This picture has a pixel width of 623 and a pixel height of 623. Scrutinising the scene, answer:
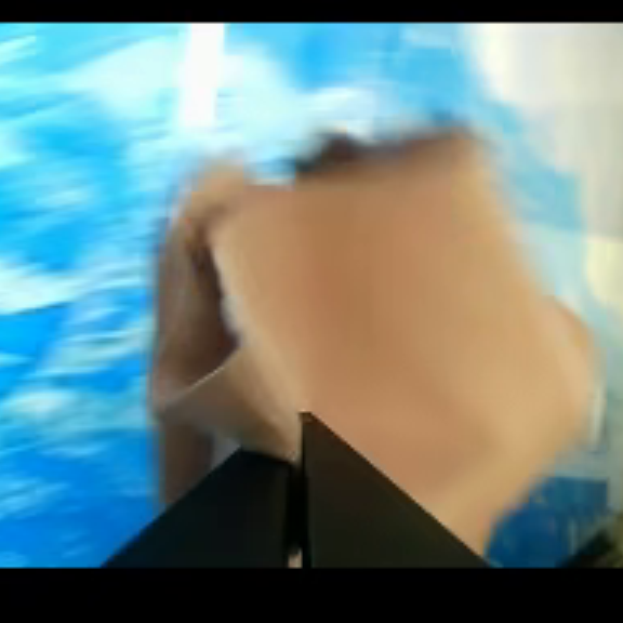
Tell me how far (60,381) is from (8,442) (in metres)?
0.025

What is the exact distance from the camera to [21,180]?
22.4 centimetres

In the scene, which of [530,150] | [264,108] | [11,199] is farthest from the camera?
[530,150]

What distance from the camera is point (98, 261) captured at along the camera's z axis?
0.822ft

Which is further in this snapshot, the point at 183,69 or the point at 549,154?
the point at 549,154

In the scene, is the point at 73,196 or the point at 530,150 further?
the point at 530,150

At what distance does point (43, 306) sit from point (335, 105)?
7.08 inches

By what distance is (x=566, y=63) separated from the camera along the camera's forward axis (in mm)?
664

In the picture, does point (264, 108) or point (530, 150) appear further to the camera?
point (530, 150)

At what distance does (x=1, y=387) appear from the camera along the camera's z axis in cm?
22.6

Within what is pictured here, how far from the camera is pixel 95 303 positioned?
0.824ft

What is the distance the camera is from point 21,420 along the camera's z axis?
23.2cm

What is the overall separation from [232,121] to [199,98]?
19 millimetres

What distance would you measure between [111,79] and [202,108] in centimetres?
4.4

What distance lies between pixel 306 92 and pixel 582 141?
19.19 inches

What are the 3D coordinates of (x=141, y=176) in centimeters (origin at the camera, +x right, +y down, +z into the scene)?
(-5.8, -4.6, 26.2)

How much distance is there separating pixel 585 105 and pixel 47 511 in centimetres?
64.1

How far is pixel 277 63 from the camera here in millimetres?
318

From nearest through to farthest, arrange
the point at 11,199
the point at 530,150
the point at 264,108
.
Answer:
the point at 11,199, the point at 264,108, the point at 530,150

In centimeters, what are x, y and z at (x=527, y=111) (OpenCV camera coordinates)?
(16.4, -15.2, 60.1)

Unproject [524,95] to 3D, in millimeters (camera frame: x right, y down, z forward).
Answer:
(159, -162, 591)

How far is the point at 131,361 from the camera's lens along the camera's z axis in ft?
0.872

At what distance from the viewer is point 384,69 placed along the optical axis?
1.292 ft
